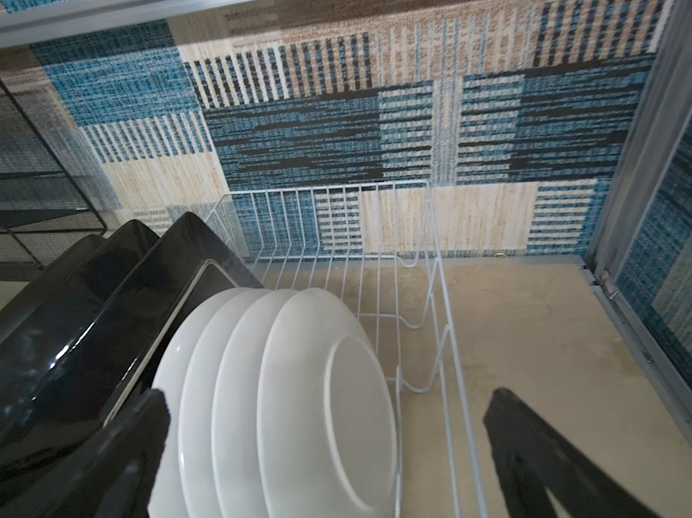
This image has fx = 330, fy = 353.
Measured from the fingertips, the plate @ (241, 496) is fourteen centimetres away.
